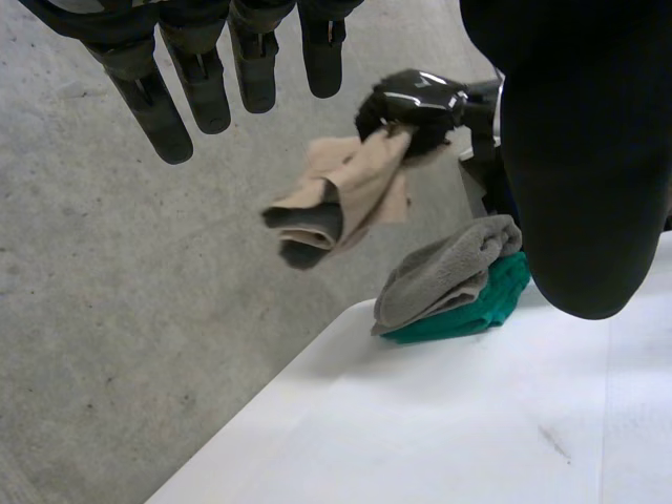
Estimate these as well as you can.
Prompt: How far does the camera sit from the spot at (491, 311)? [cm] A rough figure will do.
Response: 55 centimetres

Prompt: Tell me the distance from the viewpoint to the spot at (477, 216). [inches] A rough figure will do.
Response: 67 inches

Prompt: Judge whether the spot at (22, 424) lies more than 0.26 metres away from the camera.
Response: yep

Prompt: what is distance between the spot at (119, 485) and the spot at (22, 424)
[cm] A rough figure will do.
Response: 15 centimetres

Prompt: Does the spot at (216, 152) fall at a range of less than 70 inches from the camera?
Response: yep

